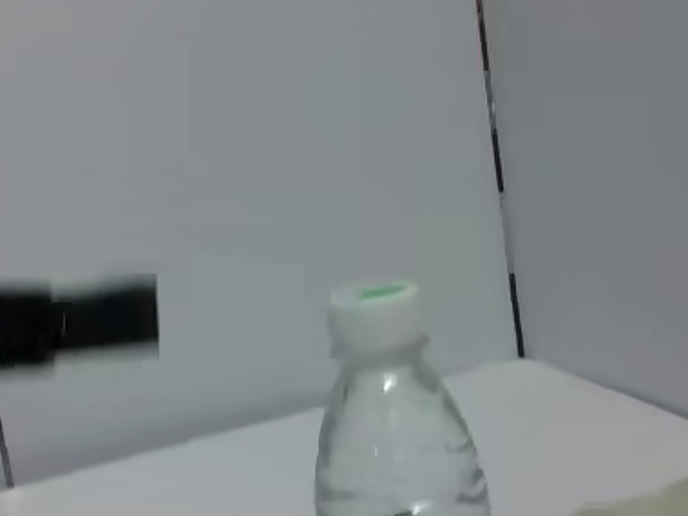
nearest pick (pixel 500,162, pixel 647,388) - pixel 647,388
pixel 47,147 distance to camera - 74.7 cm
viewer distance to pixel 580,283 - 78.0 cm
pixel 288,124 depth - 79.5 cm
